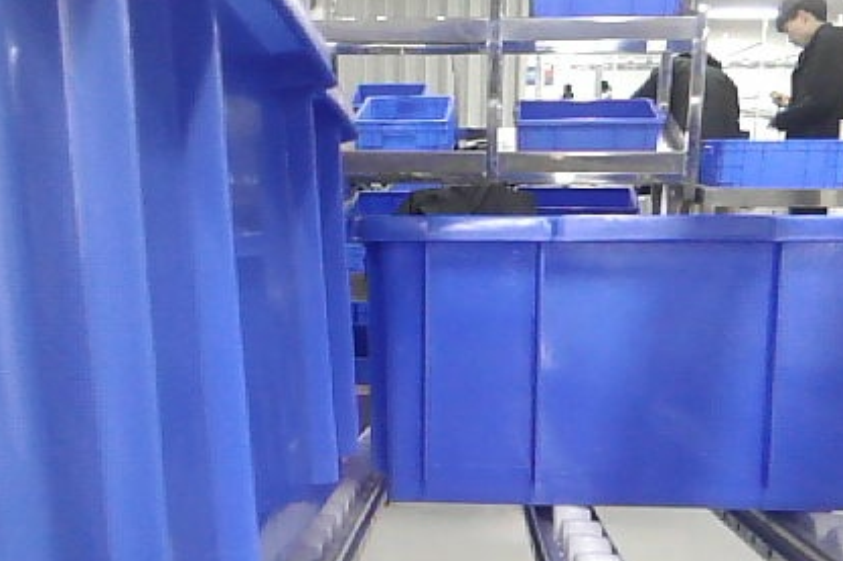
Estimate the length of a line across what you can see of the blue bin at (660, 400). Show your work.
Real span ≈ 16.9 cm
Endpoints: (658, 502), (664, 216)
Span in the image = √((664 - 658)² + (502 - 216)²) = 286 px
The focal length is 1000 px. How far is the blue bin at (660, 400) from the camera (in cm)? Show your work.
Distance = focal length · real span / span in the image = 1000 · 16.9 / 286 = 59.1 cm
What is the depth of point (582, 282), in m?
0.581
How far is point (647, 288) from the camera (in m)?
0.579
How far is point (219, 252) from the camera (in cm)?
28.4
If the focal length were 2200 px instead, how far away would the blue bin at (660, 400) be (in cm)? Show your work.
Distance = focal length · real span / span in the image = 2200 · 16.9 / 286 = 130.0 cm
